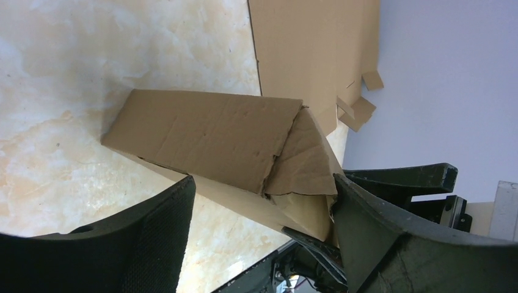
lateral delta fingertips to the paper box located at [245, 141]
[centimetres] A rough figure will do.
1 cm to the left.
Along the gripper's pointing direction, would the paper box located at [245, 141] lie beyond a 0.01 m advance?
Yes.
